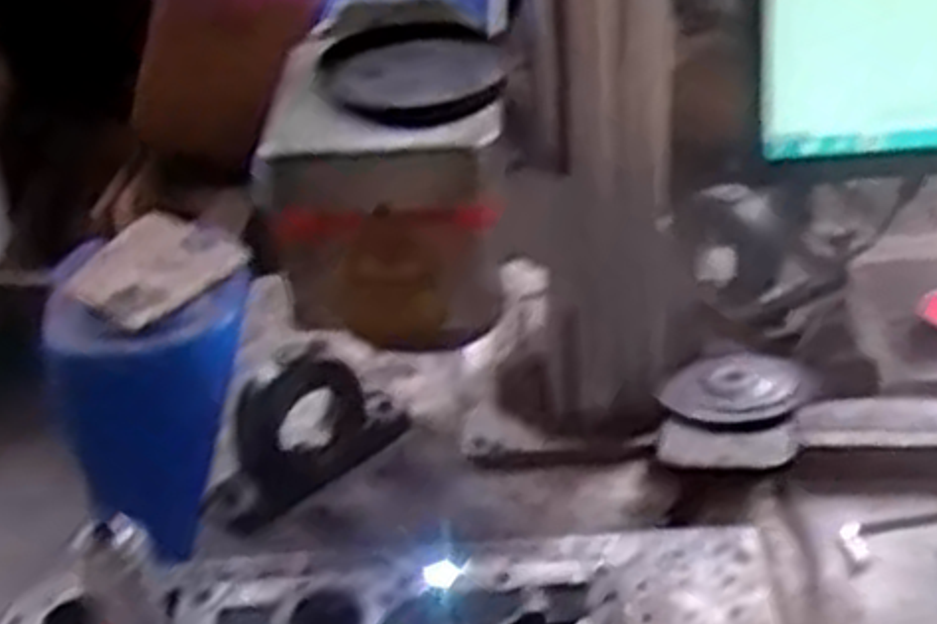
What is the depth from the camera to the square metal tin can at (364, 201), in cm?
66.9
